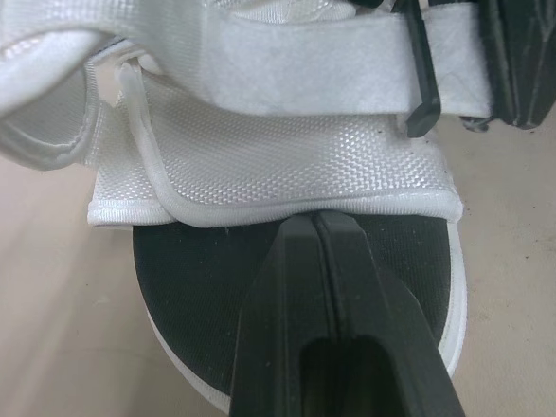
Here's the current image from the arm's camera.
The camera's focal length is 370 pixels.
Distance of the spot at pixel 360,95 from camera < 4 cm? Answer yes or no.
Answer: No
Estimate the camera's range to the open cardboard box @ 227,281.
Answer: Not in the image
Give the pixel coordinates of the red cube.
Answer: Red cube not found
